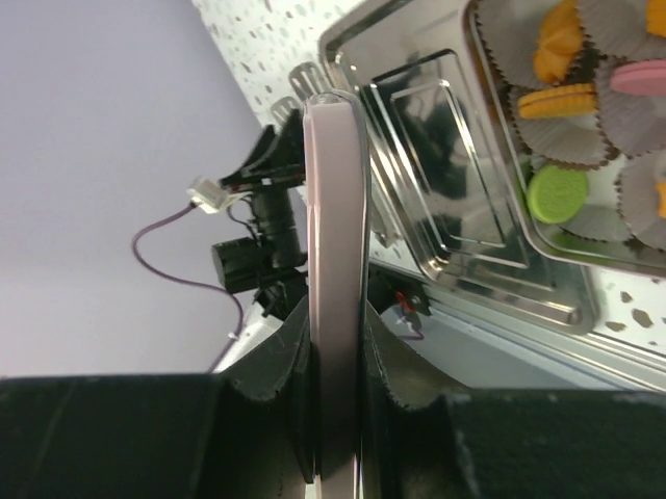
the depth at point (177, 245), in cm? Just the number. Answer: 82.2
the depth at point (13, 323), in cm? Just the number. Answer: 72.1
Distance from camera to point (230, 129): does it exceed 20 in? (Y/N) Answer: Y
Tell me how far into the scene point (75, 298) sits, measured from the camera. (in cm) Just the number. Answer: 75.9
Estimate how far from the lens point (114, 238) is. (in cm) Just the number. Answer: 77.1
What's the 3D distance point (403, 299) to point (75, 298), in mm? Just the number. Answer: 606
